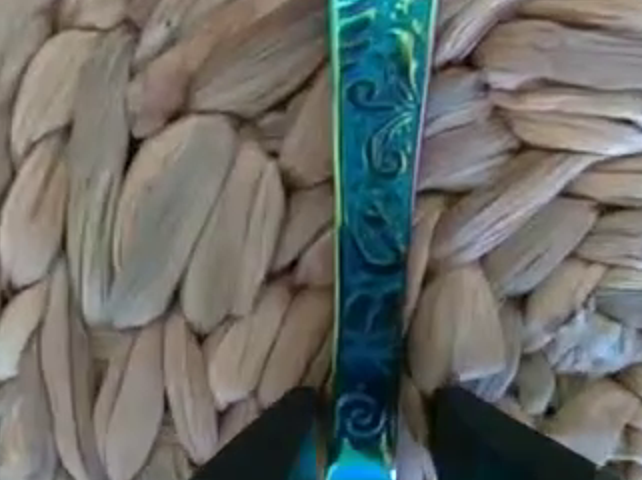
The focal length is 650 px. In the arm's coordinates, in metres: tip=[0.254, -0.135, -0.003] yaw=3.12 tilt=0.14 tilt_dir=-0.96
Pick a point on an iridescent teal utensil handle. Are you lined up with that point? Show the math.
Iridescent teal utensil handle: pixel (373, 193)
Where the gripper would land: (375, 423)
Error right in the image ≈ -0.002 m
Error up in the image ≈ 0.038 m
Image right, in the arm's axes = (cos(yaw), sin(yaw)) = (cos(3.12), sin(3.12)) = (-1.000, 0.022)
Image up, in the arm's axes = (-sin(yaw), cos(yaw)) = (-0.022, -1.000)
Move = error right * image right + error up * image up = -0.002 * (-1.000, 0.022) + 0.038 * (-0.022, -1.000) = (0.001, -0.038) m
New position = tip + move = (0.254, -0.135) + (0.001, -0.038) = (0.255, -0.173) m
Distance to move = sqrt(0.001^2 + (-0.038)^2) = 0.038 m
Lined up (within 0.02 m)? 0.038 >= 0.02, so no
